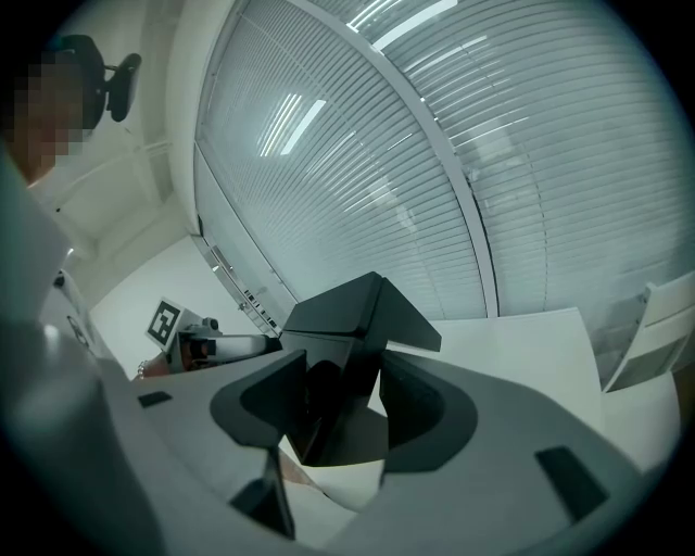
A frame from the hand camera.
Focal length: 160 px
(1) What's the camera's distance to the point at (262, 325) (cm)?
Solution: approximately 266.3 centimeters
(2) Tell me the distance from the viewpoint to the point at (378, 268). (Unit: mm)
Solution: approximately 597 millimeters
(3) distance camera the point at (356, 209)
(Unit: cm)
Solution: approximately 50.1 centimeters
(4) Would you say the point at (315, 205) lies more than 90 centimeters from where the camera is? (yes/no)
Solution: no
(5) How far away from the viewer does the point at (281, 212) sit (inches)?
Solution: approximately 27.5 inches
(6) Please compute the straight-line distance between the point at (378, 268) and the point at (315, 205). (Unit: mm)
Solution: approximately 332 millimeters
